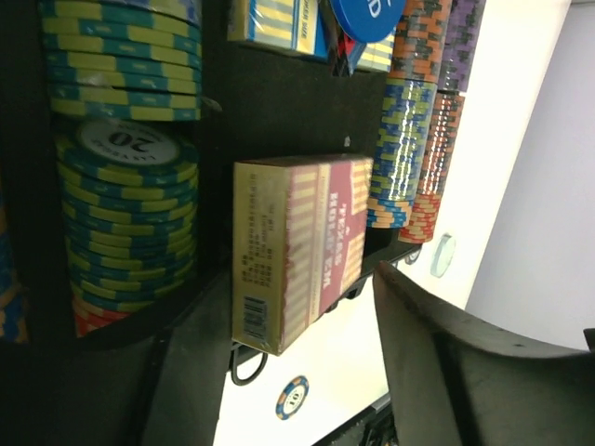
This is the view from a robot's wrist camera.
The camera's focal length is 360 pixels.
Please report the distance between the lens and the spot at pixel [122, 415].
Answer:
6.3 cm.
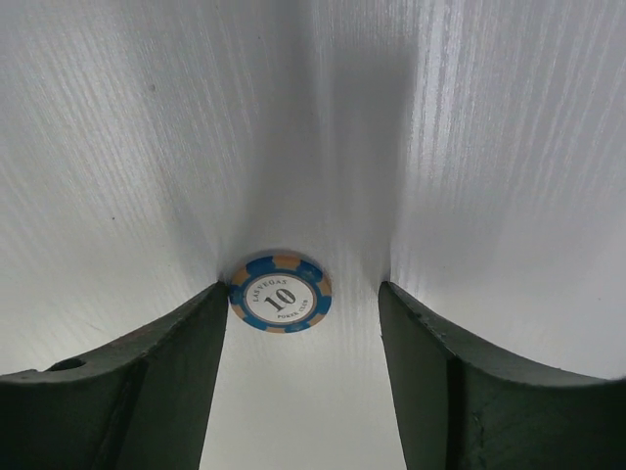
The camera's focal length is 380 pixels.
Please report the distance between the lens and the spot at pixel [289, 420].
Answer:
20.8 cm.
